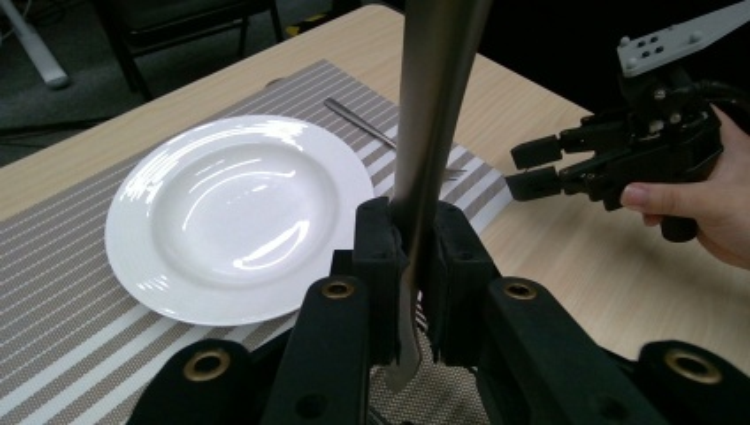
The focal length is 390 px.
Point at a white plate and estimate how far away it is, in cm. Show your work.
Position in the image: (230, 218)
Edge pixels: (153, 308), (315, 126)
Span in the image = √((315 − 153)² + (308 − 126)²) = 244 px
Actual span ≈ 20.8 cm
Depth = focal length × actual span ÷ span in the image = 390 × 20.8 ÷ 244 = 33.2 cm
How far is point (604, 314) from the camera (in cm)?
31.2
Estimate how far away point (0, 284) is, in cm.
29.6
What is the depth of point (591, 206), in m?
0.380
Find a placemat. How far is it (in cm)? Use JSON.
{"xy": [89, 344], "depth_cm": 27.4}
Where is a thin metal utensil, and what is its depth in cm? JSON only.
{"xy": [347, 114], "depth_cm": 43.7}
